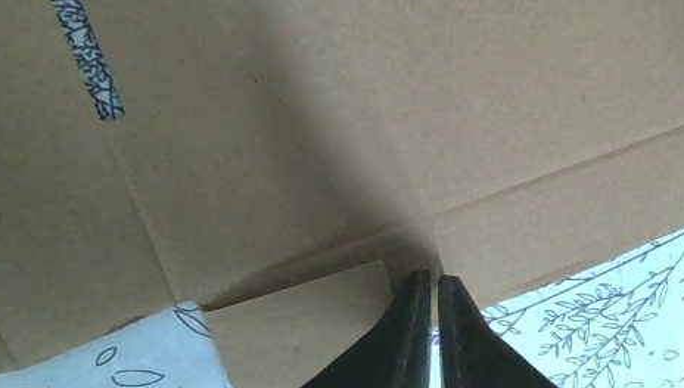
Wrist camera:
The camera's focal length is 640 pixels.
What's the distance to the spot at (x=412, y=2) from the camera position? Round it. Answer in a sentence.
From where the picture was taken, the spot at (x=412, y=2) is about 13 cm away.

What's the camera depth reading for the spot at (x=24, y=278)? Round it. Answer in a sentence.
Relative to the camera, the spot at (x=24, y=278) sits at a depth of 13 cm.

Which has the lower depth value, the spot at (x=440, y=188) or the spot at (x=680, y=312)? Answer in a sentence.
In the comparison between the spot at (x=440, y=188) and the spot at (x=680, y=312), the closer to the camera is the spot at (x=440, y=188).

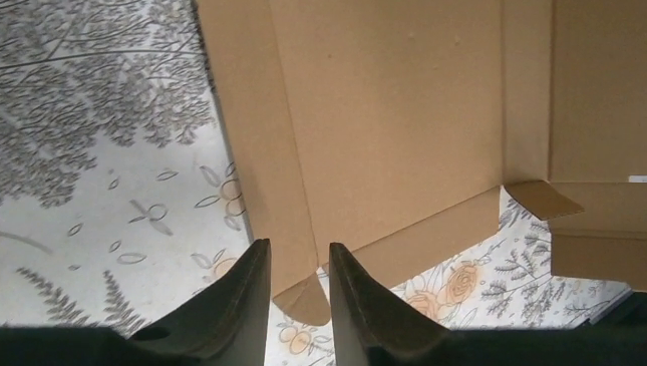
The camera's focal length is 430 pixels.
What's the distance to the spot at (x=301, y=95) from the camera position? Round it. Answer in a sentence.
From where the picture was taken, the spot at (x=301, y=95) is about 19 cm away.

What's the camera depth reading for the spot at (x=12, y=340)? Round it. Answer in a sentence.
Relative to the camera, the spot at (x=12, y=340) sits at a depth of 3 cm.

Which has the lower depth value, the spot at (x=448, y=194) or the spot at (x=375, y=132)? Answer in a sentence.
In the comparison between the spot at (x=448, y=194) and the spot at (x=375, y=132), the closer to the camera is the spot at (x=375, y=132).

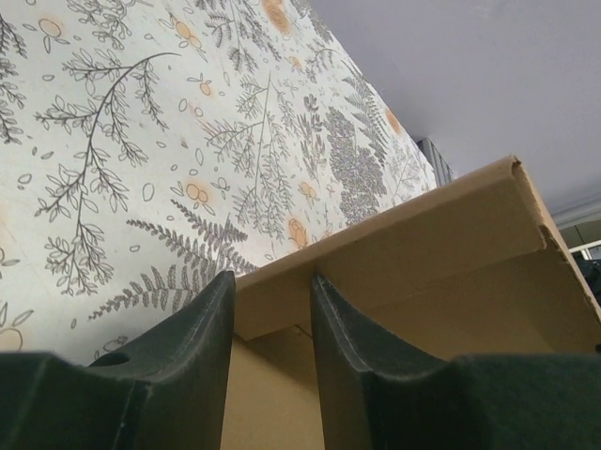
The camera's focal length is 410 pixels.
What's the distance to the spot at (x=454, y=115) from the camera position? Round it. Answer in a sentence.
From where the picture was taken, the spot at (x=454, y=115) is about 65 cm away.

What's the camera depth reading for the spot at (x=459, y=235)? Round it. Answer in a sentence.
Relative to the camera, the spot at (x=459, y=235) sits at a depth of 13 cm.

Which has the lower depth value, the spot at (x=455, y=70) or the spot at (x=53, y=96)? Answer in a sentence.
In the comparison between the spot at (x=455, y=70) and the spot at (x=53, y=96), the closer to the camera is the spot at (x=53, y=96).

